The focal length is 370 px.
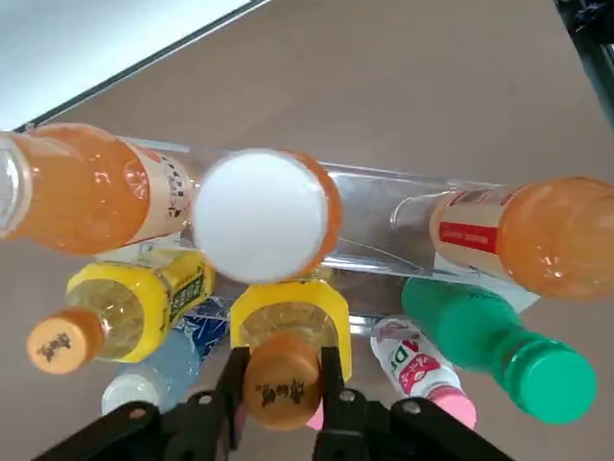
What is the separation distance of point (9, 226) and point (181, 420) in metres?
0.085

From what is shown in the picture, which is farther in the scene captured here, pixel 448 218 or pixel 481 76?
pixel 481 76

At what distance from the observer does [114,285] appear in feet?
0.711

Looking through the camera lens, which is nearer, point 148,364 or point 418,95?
point 148,364

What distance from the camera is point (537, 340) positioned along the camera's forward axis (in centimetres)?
21.0

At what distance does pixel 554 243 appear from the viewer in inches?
6.93

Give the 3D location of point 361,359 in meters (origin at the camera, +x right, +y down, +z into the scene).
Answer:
(0.072, 0.173, 0.503)

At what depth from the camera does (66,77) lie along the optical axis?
1.532 ft

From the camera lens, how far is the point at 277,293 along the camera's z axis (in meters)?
0.181

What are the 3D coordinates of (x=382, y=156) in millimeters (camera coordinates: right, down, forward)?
(97, -100, 489)

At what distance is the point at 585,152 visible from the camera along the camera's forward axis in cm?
49.2

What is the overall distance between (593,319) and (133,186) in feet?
1.965

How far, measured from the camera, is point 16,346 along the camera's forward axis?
49.4 cm

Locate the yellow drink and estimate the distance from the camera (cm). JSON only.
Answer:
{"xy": [289, 322], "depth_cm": 16.4}

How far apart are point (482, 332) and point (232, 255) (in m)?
0.215

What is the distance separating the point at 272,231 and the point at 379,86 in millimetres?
437

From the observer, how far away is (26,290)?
1.609 ft

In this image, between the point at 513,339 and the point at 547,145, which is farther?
the point at 547,145
